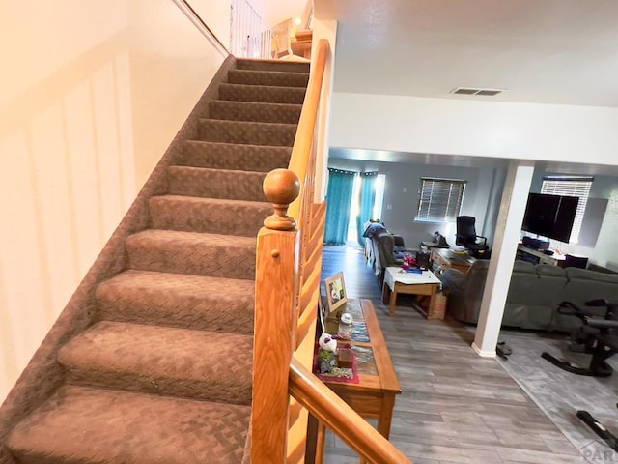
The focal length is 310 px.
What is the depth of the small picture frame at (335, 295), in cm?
235.4
